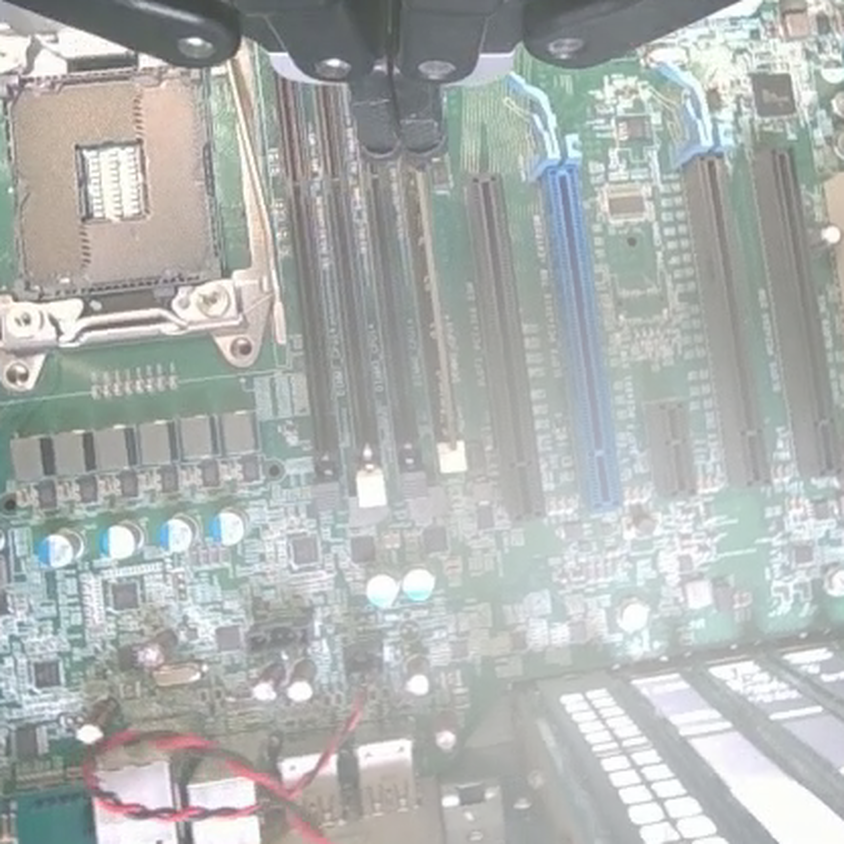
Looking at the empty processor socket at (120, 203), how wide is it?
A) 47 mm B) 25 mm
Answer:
A) 47 mm
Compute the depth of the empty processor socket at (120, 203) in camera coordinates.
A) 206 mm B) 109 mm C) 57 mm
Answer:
A) 206 mm
